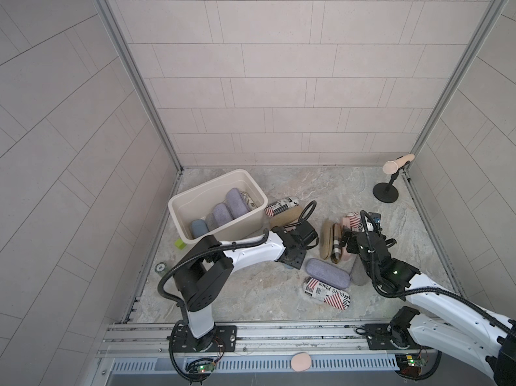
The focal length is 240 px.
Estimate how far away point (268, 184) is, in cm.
115.6
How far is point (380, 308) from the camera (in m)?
0.803
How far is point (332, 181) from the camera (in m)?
1.172
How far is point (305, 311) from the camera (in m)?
0.796
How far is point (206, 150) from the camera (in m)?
1.172
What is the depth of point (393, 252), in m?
0.927
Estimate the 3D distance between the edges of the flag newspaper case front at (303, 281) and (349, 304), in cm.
16.3
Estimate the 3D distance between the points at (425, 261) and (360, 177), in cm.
45.9
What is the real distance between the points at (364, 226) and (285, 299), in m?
0.414
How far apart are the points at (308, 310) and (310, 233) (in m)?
0.287
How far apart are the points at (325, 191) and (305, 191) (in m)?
0.097
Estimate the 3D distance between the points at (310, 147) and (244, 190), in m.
0.395
